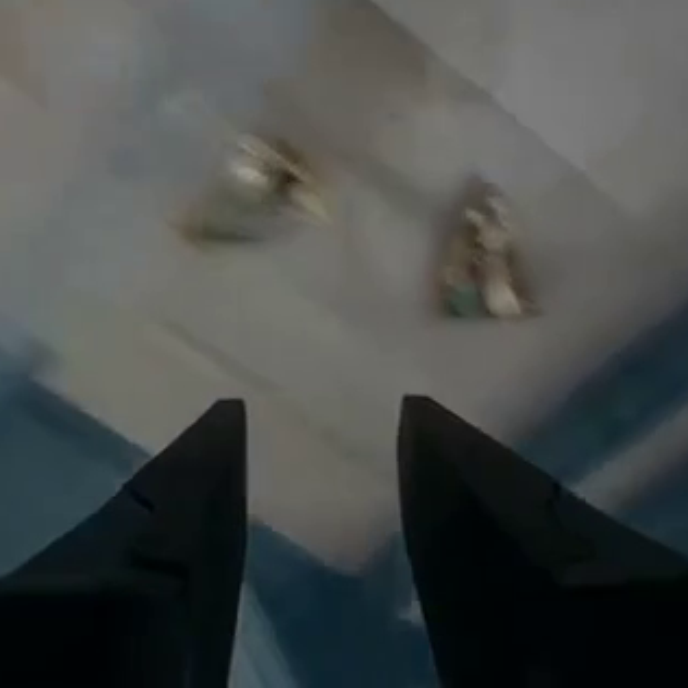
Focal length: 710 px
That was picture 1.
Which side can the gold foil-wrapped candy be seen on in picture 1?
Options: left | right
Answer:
right
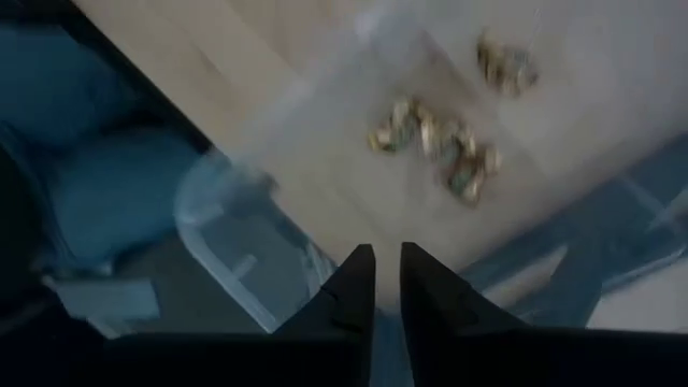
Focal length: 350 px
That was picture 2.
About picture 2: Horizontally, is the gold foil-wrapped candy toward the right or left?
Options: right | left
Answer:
right
